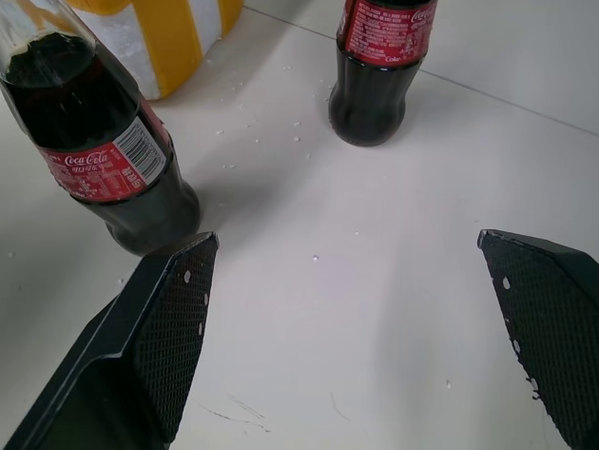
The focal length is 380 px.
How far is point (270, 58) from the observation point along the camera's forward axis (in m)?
0.340

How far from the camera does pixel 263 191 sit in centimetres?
27.5

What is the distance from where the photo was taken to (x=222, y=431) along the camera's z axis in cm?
20.4

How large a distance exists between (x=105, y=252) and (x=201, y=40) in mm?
183

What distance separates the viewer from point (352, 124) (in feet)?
0.877

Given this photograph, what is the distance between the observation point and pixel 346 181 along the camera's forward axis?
11.18 inches

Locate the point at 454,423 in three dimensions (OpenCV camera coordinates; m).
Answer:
(0.088, 0.113, 0.213)

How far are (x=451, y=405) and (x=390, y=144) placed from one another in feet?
0.626

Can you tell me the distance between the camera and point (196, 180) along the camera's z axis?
0.902 feet

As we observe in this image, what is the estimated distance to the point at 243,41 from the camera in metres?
0.346

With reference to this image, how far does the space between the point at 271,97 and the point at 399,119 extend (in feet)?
0.359

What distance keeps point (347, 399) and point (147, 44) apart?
25.6 cm

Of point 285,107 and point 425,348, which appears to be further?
point 285,107

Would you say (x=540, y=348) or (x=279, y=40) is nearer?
(x=540, y=348)

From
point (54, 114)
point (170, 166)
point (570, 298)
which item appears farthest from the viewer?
point (170, 166)

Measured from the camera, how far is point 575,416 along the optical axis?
6.8 cm

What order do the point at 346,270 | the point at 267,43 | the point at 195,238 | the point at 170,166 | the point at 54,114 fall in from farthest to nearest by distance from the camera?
the point at 267,43 → the point at 346,270 → the point at 170,166 → the point at 54,114 → the point at 195,238

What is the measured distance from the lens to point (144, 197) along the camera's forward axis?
0.186 m

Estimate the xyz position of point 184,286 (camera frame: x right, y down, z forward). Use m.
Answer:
(-0.024, 0.013, 0.077)

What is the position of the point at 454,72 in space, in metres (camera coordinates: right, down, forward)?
(0.142, -0.140, 0.344)

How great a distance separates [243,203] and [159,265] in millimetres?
199

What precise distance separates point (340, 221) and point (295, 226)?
3.3cm

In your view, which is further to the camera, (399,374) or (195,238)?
(399,374)
